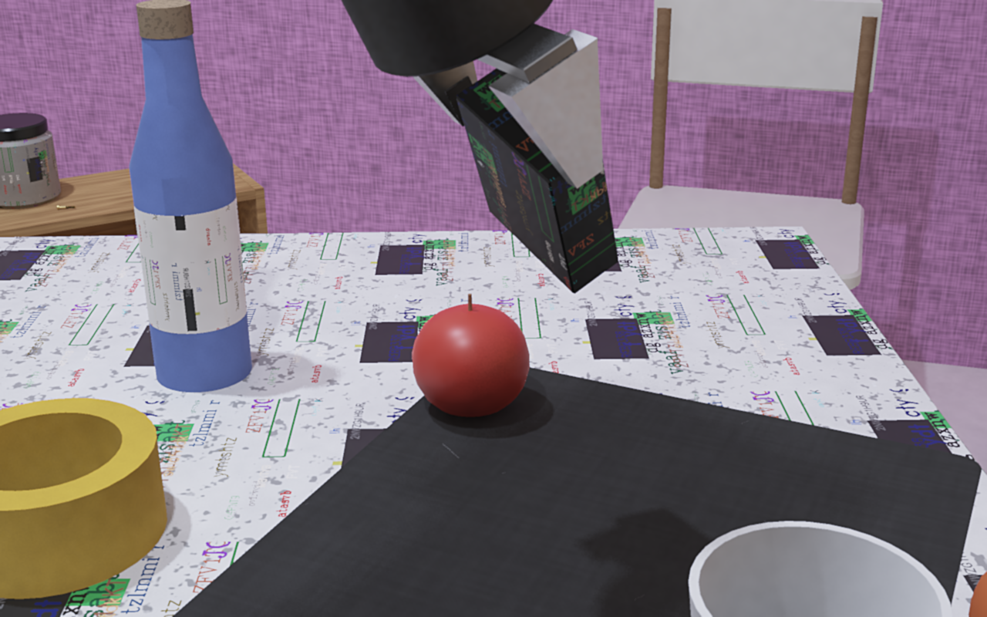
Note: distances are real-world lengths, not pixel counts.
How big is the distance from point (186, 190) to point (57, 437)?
159 millimetres

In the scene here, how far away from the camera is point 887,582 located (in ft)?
1.36

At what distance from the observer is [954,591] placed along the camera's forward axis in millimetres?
572

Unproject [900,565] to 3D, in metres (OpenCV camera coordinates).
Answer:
(0.135, 0.085, 0.410)

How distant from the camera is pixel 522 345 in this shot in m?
0.71

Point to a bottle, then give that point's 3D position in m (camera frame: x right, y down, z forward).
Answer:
(186, 215), at (-0.178, -0.054, 0.716)

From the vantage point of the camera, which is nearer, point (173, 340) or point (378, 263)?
point (173, 340)

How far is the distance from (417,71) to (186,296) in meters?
0.32

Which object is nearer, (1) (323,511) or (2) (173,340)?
(1) (323,511)

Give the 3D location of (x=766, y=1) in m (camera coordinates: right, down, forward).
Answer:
(0.511, -0.576, 2.317)

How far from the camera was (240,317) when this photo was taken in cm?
76.3

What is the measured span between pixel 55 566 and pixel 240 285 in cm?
23.7

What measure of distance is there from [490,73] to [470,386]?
0.745 ft

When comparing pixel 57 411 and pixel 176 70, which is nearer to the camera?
pixel 57 411

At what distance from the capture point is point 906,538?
0.61m

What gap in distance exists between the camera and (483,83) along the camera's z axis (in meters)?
0.52

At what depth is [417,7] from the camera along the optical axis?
0.44m

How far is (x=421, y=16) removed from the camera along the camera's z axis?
1.463ft
